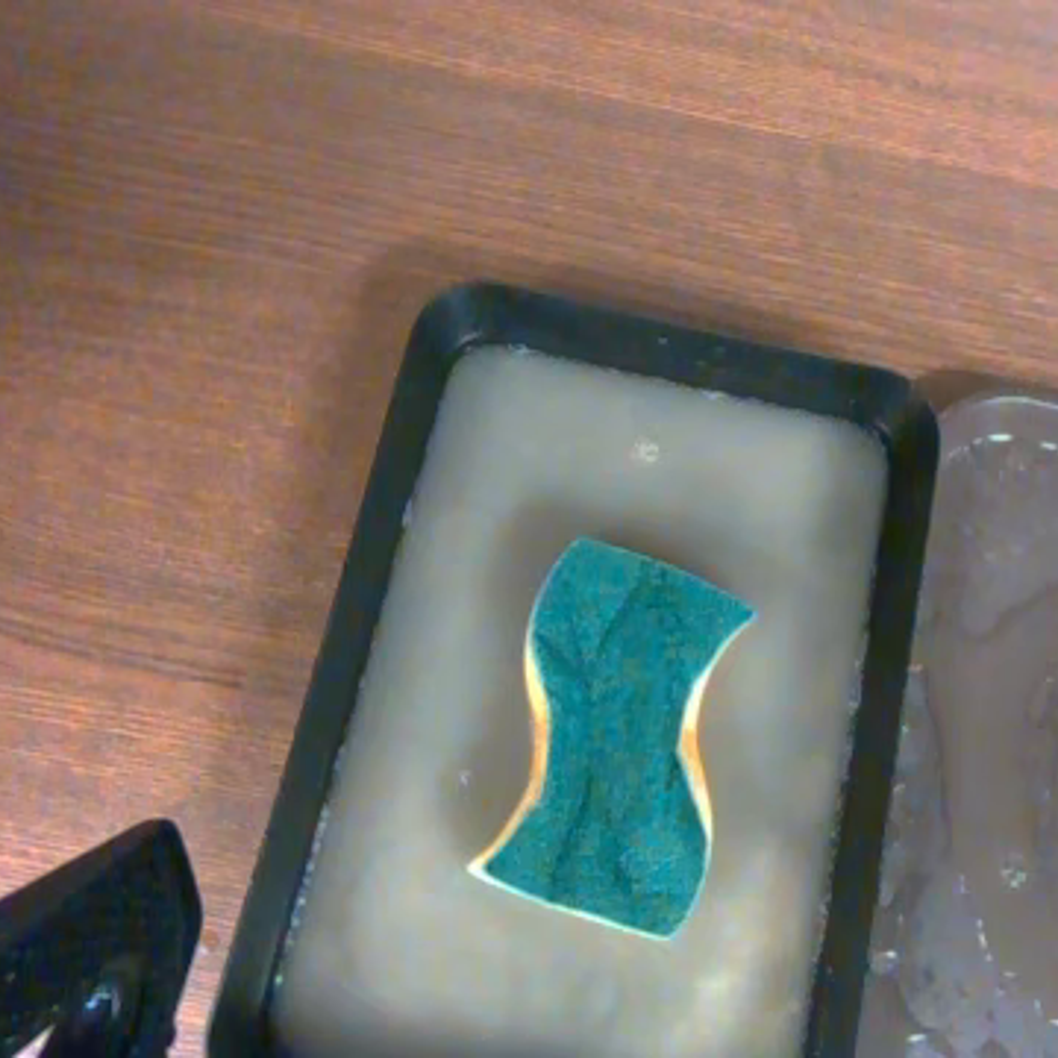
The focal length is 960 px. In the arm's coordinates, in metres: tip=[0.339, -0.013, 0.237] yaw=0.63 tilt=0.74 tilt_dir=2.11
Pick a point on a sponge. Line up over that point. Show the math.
Sponge: pixel (601, 847)
Going straight down, the gripper lands at: (613, 827)
Offset right in the image ≈ -0.004 m
Offset up in the image ≈ -0.006 m
Image right, in the arm's axes = (cos(yaw), sin(yaw)) = (cos(0.63), sin(0.63)) = (0.808, 0.589)
Image up, in the arm's axes = (-sin(yaw), cos(yaw)) = (-0.589, 0.808)
Move = offset right * image right + offset up * image up = -0.004 * (0.808, 0.589) + (-0.006) * (-0.589, 0.808) = (0.000, -0.007) m
Goal = tip + move = (0.339, -0.013) + (0.000, -0.007) = (0.339, -0.020) m
Distance to move = sqrt(0.000^2 + (-0.007)^2) = 0.007 m
Lined up already (within 0.02 m)? 0.007 < 0.02, so yes
